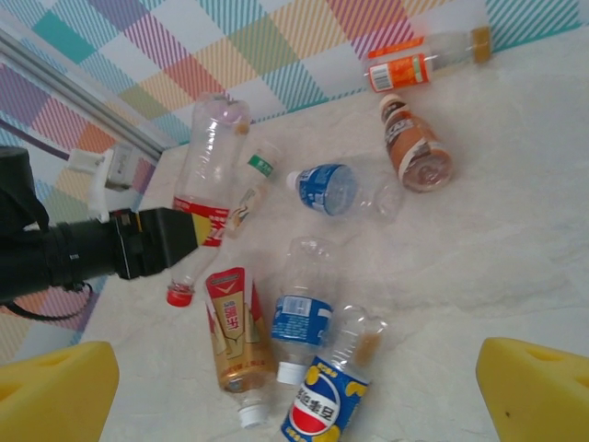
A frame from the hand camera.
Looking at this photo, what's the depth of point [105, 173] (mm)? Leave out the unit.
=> 337
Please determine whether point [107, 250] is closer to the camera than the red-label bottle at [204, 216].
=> Yes
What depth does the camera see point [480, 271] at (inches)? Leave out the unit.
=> 14.0
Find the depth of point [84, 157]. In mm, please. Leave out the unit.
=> 348
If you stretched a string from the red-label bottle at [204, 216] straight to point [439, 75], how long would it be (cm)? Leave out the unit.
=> 37.5
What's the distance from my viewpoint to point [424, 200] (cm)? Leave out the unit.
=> 42.6
